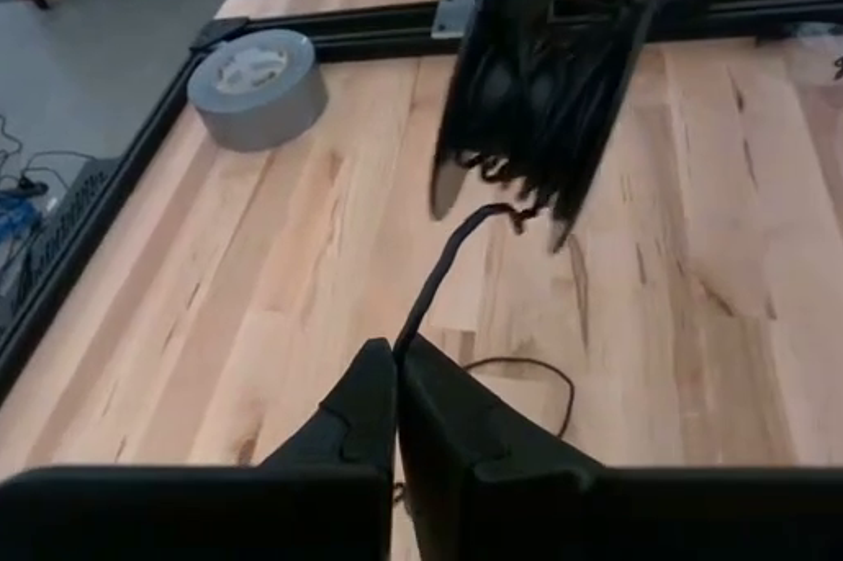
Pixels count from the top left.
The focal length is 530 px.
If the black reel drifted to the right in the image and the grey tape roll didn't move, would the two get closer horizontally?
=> No
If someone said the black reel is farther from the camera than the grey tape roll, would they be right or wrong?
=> Wrong
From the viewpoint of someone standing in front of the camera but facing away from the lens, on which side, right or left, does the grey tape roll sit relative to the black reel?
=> Left
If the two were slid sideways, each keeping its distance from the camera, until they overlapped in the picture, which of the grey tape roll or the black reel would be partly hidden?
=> The grey tape roll
